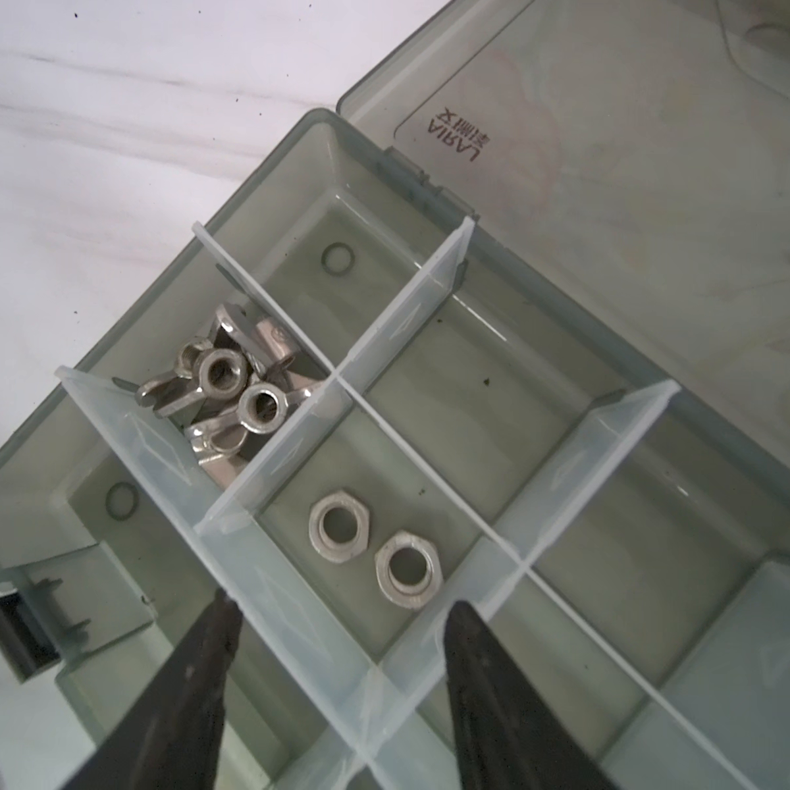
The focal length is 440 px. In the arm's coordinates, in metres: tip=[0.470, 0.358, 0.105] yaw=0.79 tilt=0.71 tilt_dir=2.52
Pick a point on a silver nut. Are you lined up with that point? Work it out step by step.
Silver nut: at (340, 500)
Where the gripper would land if lowered vertically: (361, 559)
Error right in the image ≈ -0.006 m
Error up in the image ≈ 0.022 m
Image right, in the arm's axes = (cos(yaw), sin(yaw)) = (cos(0.79), sin(0.79)) = (0.704, 0.710)
Image up, in the arm's axes = (-sin(yaw), cos(yaw)) = (-0.710, 0.704)
Move = error right · image right + error up · image up = -0.006 · (0.704, 0.710) + 0.022 · (-0.710, 0.704) = (-0.020, 0.011) m
Target = tip + move = (0.470, 0.358) + (-0.020, 0.011) = (0.450, 0.369) m
Length of the move = √((-0.020)² + 0.011²) = 0.023 m
Lined up (within 0.02 m)? 0.023 ≥ 0.02, so no
